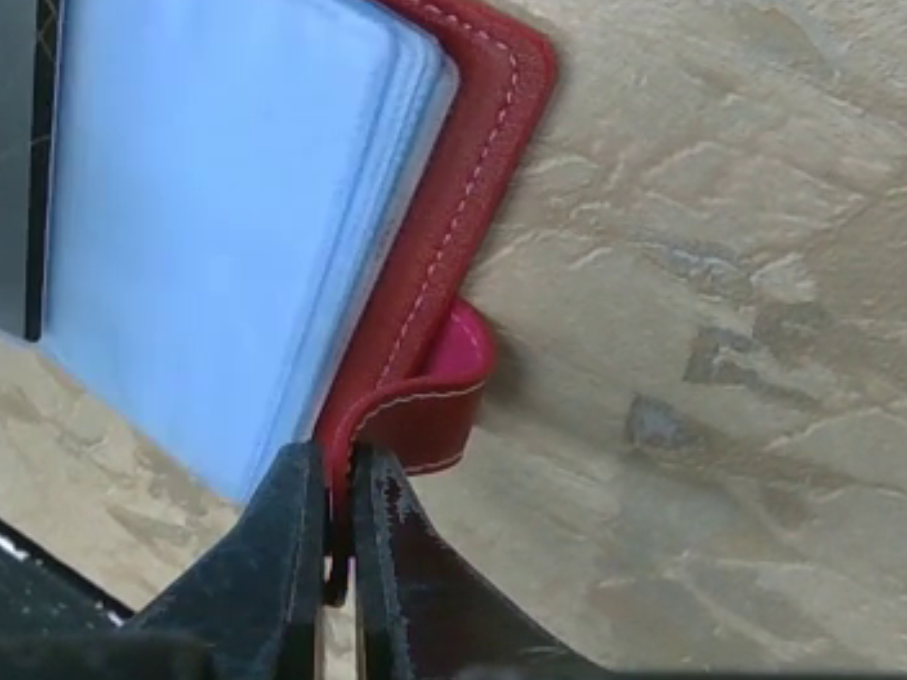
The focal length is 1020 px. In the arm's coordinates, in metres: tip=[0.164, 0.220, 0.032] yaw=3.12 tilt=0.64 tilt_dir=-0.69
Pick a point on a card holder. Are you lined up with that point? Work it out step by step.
Card holder: pixel (410, 377)
Where the gripper would land if lowered vertically: (416, 397)
Gap right in the picture ~ 0.001 m
Gap up in the picture ~ 0.008 m
Picture right, in the arm's axes = (cos(yaw), sin(yaw)) = (cos(3.12), sin(3.12)) = (-1.000, 0.022)
Picture up, in the arm's axes = (-sin(yaw), cos(yaw)) = (-0.022, -1.000)
Move = gap right * picture right + gap up * picture up = 0.001 * (-1.000, 0.022) + 0.008 * (-0.022, -1.000) = (-0.001, -0.008) m
New position = tip + move = (0.164, 0.220) + (-0.001, -0.008) = (0.163, 0.212) m
Length of the move = sqrt((-0.001)**2 + (-0.008)**2) = 0.008 m
Lined up (within 0.02 m)? 0.008 < 0.02, so yes
